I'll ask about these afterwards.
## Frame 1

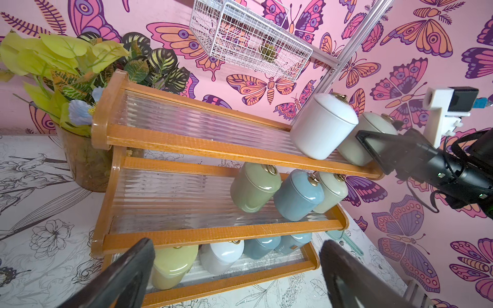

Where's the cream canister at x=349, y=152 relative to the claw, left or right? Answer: I'm going with right.
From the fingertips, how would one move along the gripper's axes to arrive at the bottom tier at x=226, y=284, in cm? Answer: It's 2.5 centimeters to the left, 30.3 centimeters down and 13.9 centimeters forward.
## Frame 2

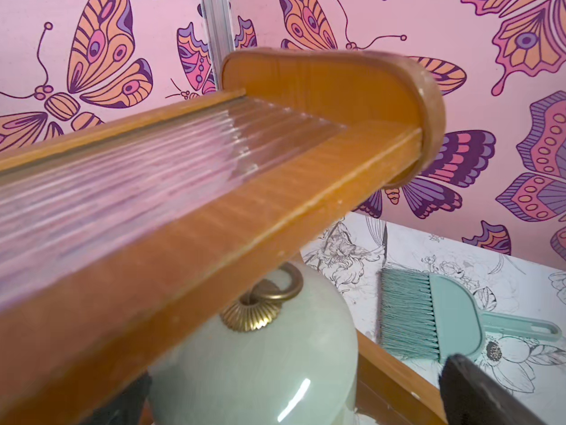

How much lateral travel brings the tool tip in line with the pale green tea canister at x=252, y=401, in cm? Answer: It comes to 1.3 centimeters to the left.
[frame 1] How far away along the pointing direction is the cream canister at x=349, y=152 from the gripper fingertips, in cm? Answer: Approximately 23.6 centimeters.
